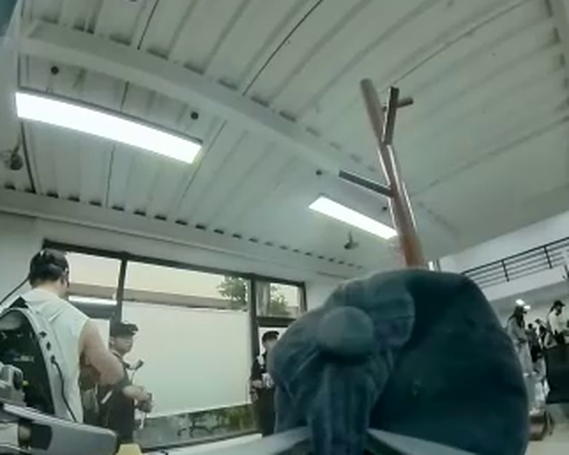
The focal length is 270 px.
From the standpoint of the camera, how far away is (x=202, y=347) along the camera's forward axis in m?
3.076

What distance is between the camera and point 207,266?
348.1 centimetres

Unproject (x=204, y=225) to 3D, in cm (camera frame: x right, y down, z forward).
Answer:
(-93.3, -3.5, 319.2)

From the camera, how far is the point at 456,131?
6.289 feet

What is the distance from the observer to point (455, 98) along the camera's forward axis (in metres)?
1.657

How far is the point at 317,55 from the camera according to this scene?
1.546 meters

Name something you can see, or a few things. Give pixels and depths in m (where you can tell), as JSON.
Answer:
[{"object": "cap", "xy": [428, 362]}, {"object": "coat rack", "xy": [391, 172], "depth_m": 0.425}]

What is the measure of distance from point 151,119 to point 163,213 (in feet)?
4.061

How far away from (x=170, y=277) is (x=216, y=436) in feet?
6.706

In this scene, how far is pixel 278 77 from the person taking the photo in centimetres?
168.2

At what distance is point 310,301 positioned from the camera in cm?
399.3

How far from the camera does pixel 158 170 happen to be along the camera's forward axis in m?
2.384

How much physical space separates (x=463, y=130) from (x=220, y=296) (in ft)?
10.629

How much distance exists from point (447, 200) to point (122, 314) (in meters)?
3.864

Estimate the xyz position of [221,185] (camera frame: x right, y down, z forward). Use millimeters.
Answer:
(-584, -399, 2589)

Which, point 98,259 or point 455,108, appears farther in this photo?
point 98,259

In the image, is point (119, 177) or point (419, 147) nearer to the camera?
point (419, 147)

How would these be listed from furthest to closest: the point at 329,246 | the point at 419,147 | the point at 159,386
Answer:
1. the point at 329,246
2. the point at 159,386
3. the point at 419,147
